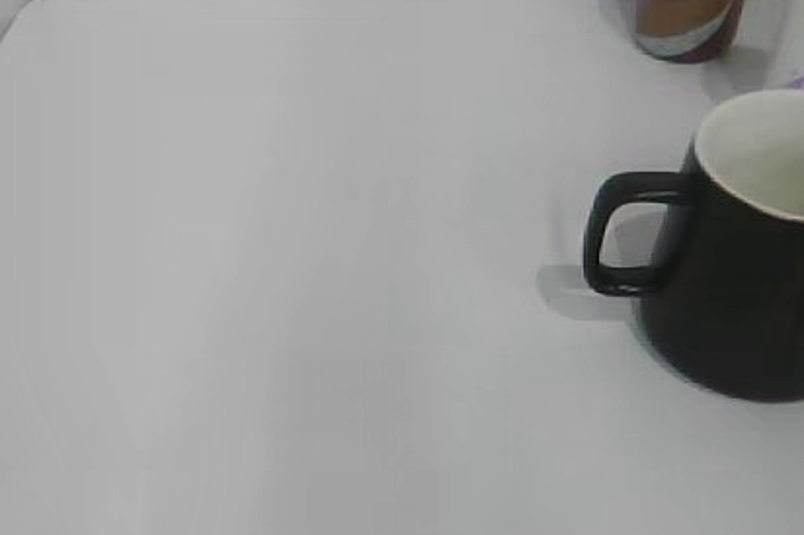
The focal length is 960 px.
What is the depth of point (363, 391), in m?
0.38
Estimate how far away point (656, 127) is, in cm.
50.5
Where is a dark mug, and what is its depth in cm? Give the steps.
Location: (799, 194)
Opposite edges: (694, 377), (801, 92)
Apparent size = √((801 − 694)² + (377 − 92)²) = 304 px
True size ≈ 11.4 cm
Distance = focal length × true size / apparent size = 960 × 11.4 / 304 = 36.0 cm
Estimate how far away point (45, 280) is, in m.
0.43
